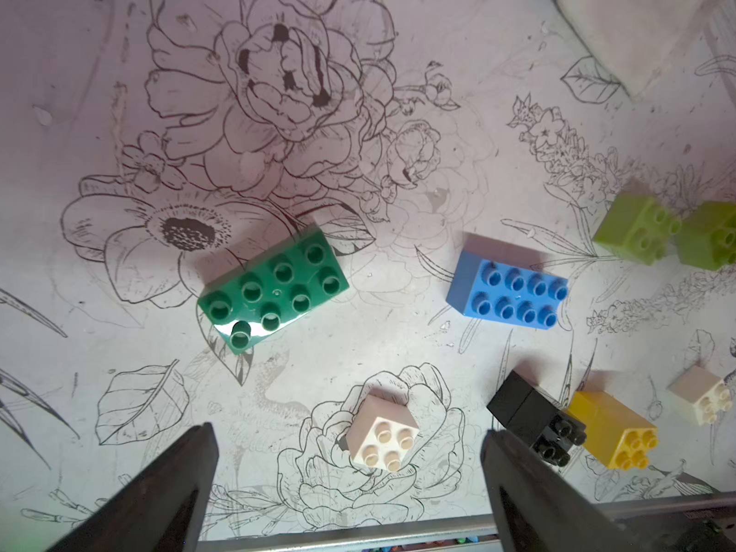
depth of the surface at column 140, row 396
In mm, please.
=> It's roughly 156 millimeters from the lens.
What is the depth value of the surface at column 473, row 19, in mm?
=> The surface at column 473, row 19 sits about 150 millimeters away.
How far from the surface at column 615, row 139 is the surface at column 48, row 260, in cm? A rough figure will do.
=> 30 centimeters
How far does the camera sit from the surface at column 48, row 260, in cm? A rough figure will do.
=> The depth is 13 centimeters.
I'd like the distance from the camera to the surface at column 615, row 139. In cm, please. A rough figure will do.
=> Roughly 19 centimeters from the viewpoint.
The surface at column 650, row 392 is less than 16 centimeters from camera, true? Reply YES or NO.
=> NO
